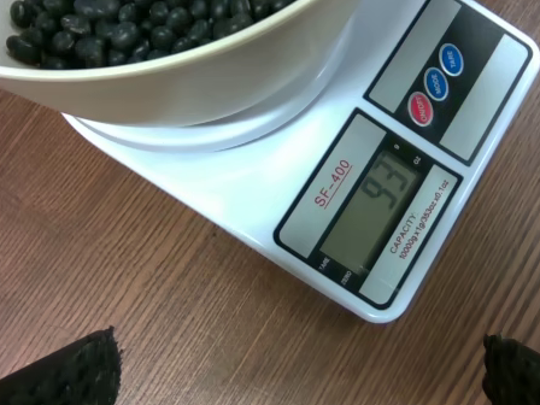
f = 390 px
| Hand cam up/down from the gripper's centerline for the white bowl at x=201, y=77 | Up. |
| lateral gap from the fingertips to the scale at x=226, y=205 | Left: 3.4 centimetres. |
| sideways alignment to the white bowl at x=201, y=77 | Left: 2.5 centimetres. |
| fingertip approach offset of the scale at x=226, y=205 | 7.5 centimetres. |
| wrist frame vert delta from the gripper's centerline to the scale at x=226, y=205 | Up: 0.6 centimetres. |
